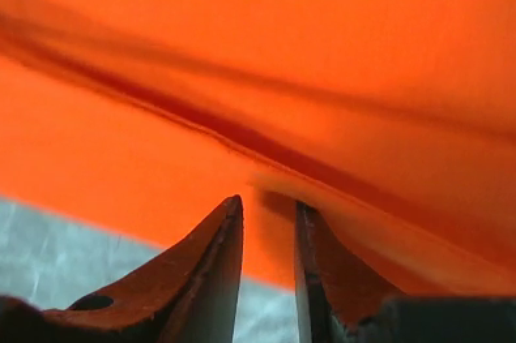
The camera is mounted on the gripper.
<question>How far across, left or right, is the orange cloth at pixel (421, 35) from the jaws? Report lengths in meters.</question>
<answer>right 0.039 m</answer>
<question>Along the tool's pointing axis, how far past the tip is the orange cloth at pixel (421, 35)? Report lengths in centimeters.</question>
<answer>2.0 cm</answer>
